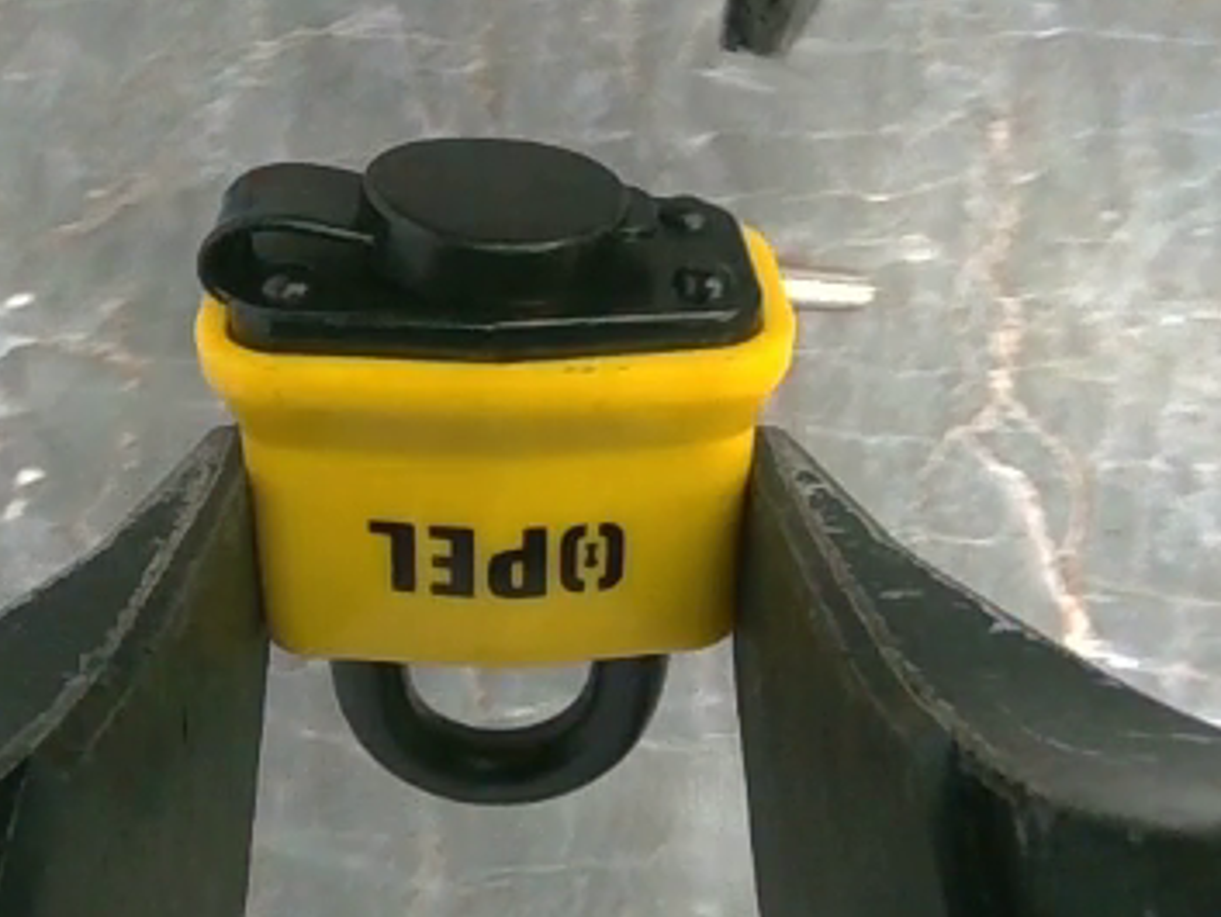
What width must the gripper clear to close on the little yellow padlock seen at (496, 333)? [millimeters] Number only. 43
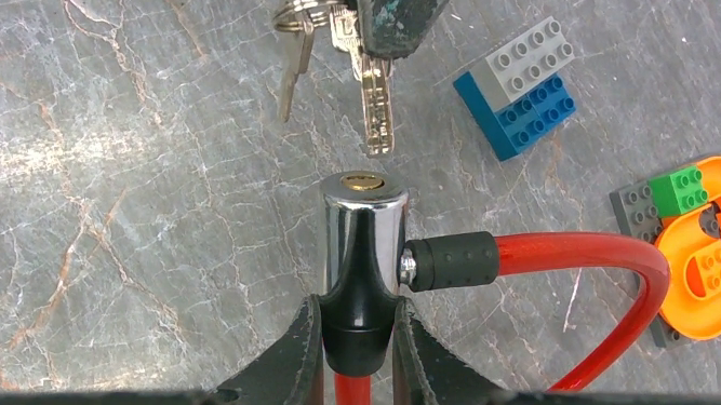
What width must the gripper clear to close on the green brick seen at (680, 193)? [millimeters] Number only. 36
